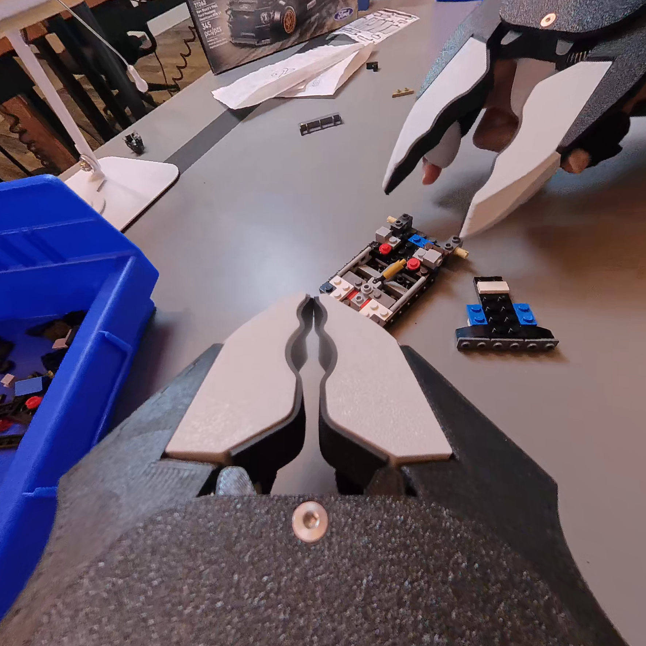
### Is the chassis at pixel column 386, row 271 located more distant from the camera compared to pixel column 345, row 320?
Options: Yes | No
Yes

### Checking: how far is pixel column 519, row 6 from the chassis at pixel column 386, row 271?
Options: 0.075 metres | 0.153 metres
0.153 metres

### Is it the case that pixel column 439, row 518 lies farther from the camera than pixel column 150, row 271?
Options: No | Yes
No

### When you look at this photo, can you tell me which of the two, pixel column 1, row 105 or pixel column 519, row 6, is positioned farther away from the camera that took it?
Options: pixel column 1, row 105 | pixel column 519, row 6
pixel column 1, row 105

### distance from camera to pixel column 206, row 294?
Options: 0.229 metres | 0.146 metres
0.229 metres

